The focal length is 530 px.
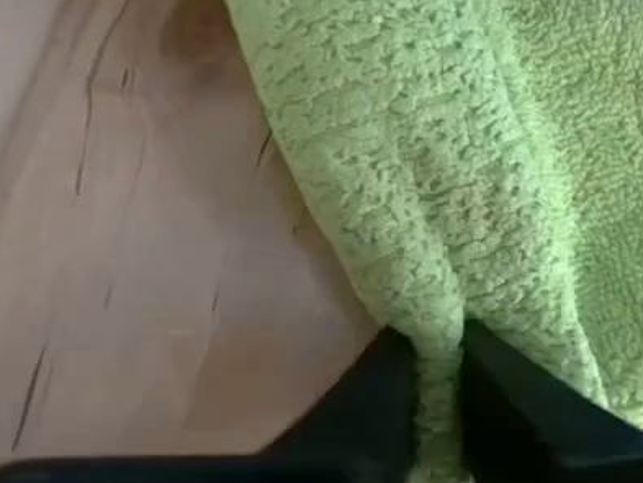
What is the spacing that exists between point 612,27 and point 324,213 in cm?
8.4

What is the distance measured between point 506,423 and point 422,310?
31 mm

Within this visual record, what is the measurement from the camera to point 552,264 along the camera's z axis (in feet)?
0.328

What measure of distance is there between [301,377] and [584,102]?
87mm

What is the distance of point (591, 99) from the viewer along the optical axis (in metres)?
0.116

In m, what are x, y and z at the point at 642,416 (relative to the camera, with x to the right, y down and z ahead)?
(0.065, 0.036, 0.100)

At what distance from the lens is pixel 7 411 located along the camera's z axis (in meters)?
0.090

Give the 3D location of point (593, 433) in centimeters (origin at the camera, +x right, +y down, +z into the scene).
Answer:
(3.2, 2.2, 5.8)

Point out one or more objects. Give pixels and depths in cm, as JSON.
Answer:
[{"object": "green towel", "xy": [431, 311], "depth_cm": 9.7}]

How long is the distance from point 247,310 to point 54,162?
0.137 feet

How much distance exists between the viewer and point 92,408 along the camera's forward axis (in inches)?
3.58

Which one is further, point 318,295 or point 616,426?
point 318,295

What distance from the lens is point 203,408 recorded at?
9.2 cm

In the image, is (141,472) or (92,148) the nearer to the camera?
(141,472)

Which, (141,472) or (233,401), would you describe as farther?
(233,401)

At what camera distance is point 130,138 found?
0.329ft

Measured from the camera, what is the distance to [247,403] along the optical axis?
0.306 feet

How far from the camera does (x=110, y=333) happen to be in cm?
9.3
